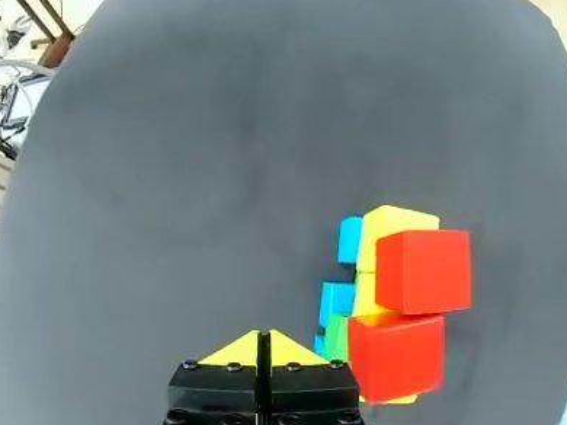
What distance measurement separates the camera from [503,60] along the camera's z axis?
0.876ft

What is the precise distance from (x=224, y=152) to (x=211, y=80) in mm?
69

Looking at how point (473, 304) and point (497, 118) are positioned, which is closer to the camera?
point (473, 304)

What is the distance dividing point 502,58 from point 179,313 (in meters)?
0.432

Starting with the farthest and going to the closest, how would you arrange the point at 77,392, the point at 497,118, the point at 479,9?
the point at 479,9
the point at 497,118
the point at 77,392

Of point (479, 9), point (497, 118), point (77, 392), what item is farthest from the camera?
point (479, 9)

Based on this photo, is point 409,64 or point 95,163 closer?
point 95,163

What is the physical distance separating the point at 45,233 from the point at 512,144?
17.64 inches

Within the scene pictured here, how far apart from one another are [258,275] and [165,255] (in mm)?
70

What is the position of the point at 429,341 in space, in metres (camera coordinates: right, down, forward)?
(0.052, 0.045, 0.094)

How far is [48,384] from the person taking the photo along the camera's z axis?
0.594 feet

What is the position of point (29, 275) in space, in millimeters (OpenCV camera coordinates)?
(-224, 54, 199)

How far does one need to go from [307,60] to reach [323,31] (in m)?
0.043

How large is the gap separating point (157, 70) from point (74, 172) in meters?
0.116

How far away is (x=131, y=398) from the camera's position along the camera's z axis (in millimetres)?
187

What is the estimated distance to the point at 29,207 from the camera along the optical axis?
0.211 m

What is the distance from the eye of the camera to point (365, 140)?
235mm

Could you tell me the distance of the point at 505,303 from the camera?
214 mm

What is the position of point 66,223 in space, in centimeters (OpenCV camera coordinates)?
(-18.1, 0.8, 21.0)

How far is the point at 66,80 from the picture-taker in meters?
0.236

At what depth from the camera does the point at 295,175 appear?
22.6cm

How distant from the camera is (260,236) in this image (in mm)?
216

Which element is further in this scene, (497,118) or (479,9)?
(479,9)
